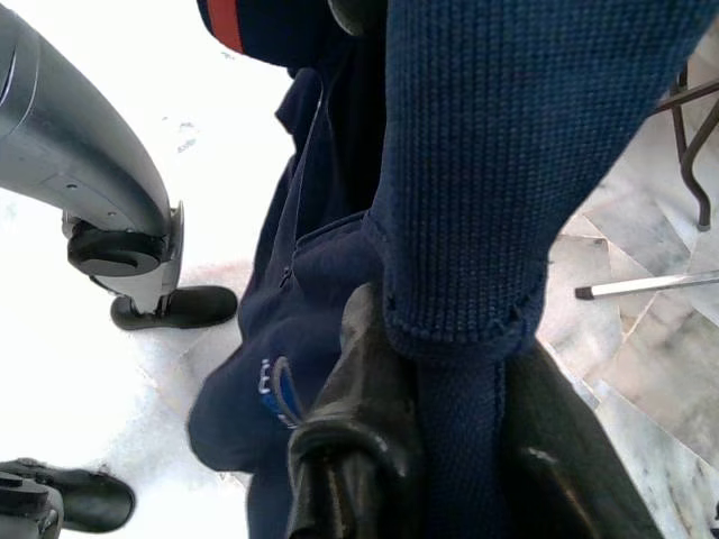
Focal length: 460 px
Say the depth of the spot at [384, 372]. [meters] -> About 0.062 m
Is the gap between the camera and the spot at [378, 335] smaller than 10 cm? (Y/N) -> Y
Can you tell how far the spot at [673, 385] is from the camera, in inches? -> About 36.7 in
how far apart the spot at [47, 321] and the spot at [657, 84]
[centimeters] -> About 81.4 cm
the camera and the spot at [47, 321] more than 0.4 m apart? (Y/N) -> Y
